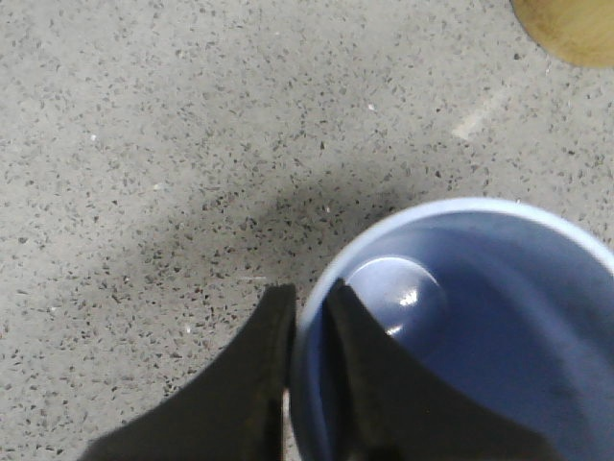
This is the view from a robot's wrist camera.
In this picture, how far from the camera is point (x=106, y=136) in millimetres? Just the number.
207
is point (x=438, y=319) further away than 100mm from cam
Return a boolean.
true
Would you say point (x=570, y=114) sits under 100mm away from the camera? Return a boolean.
false
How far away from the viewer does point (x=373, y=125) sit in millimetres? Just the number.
212
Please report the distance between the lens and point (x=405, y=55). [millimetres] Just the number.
216
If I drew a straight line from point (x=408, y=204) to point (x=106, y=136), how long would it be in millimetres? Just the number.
136
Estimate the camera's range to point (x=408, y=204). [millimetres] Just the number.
208
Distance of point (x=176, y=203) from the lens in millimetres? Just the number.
205
